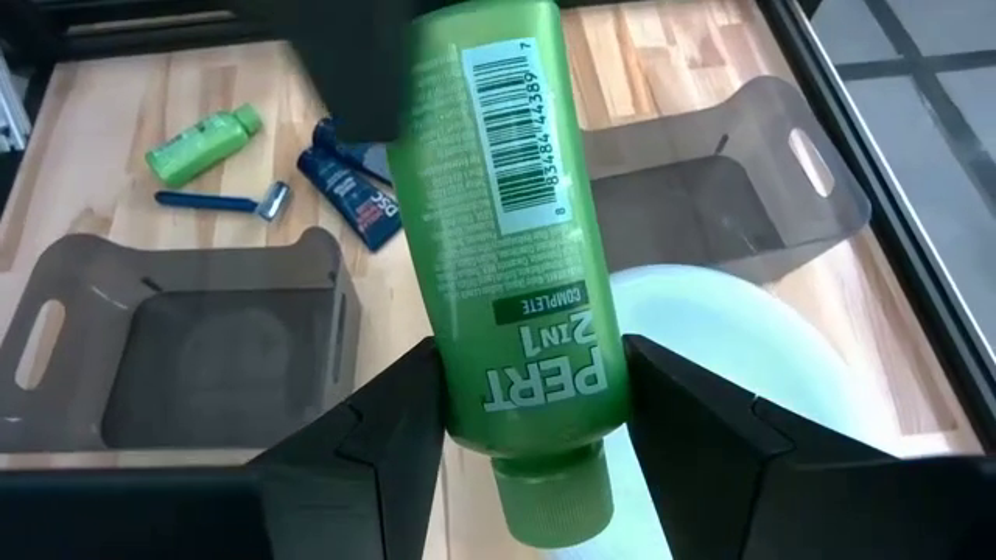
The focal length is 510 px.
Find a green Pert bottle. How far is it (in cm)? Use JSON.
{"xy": [506, 251], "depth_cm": 8.5}
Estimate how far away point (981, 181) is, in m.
1.363
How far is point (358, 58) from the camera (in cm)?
7.8
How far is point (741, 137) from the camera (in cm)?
41.4
